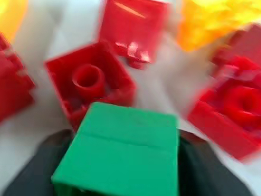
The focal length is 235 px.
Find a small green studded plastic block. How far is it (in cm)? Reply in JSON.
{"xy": [119, 176], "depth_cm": 6.3}
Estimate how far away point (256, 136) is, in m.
0.091
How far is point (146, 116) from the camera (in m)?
0.084
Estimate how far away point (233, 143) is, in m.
0.097
